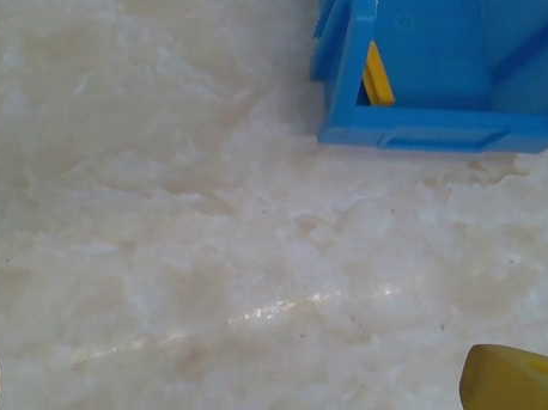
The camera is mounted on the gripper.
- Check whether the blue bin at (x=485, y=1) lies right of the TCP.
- Yep
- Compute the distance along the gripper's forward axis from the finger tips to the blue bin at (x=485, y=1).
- 328 millimeters
